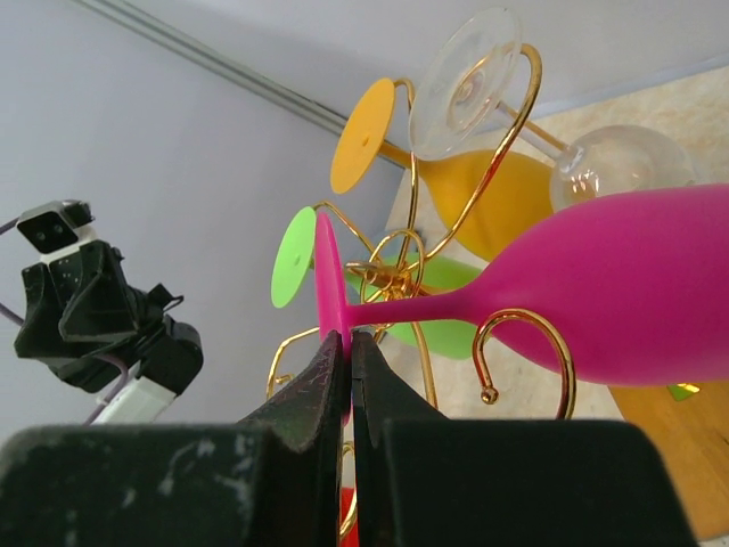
* **point [497, 490] or point [521, 215] farther away:** Point [521, 215]
* **point [101, 326] camera range:** 16in
* **point [363, 228] distance from lens:** 40in
* **dist point [363, 228] to point [101, 326]:** 27in
* **point [226, 316] distance from point [558, 448]:** 37in
* **camera range to point [226, 316]:** 36in
